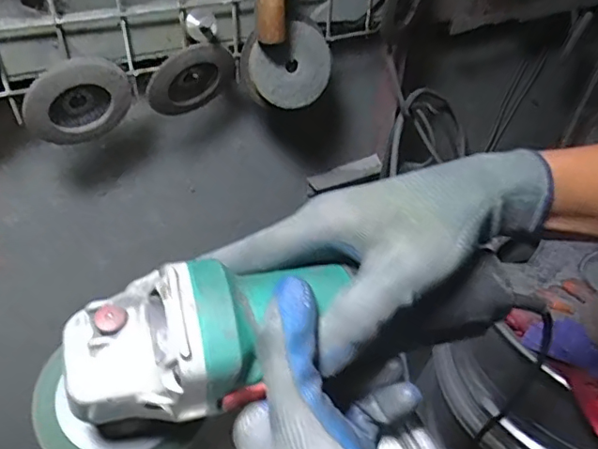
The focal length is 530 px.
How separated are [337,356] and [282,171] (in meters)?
0.49

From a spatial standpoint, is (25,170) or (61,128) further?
(25,170)

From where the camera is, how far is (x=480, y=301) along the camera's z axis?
30.3cm

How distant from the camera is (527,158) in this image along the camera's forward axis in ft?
0.99

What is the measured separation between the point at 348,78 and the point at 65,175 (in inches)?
14.57

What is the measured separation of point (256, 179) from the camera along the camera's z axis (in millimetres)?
722

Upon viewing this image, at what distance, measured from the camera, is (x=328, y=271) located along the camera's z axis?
29.6 centimetres

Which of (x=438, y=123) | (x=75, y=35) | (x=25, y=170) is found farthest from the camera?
(x=438, y=123)

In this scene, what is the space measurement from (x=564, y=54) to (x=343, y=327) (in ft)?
2.76

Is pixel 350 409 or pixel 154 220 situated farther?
pixel 154 220

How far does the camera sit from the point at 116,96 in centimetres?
51.3

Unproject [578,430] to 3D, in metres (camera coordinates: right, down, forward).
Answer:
(0.356, 0.262, 0.650)

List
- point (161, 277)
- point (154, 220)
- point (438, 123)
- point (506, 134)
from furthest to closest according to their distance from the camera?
point (506, 134)
point (438, 123)
point (154, 220)
point (161, 277)

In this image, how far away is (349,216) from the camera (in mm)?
282

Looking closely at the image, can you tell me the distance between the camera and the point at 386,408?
0.29 metres

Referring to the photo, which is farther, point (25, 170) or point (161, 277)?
point (25, 170)

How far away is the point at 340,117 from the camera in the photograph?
776mm

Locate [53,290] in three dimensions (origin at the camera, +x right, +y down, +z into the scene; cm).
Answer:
(-30.5, 8.4, 67.0)

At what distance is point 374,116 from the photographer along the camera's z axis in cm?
77.0

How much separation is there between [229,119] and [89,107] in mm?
183

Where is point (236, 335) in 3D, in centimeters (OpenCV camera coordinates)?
(-3.0, 5.4, 25.6)

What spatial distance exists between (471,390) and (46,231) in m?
0.63

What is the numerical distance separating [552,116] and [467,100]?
255mm
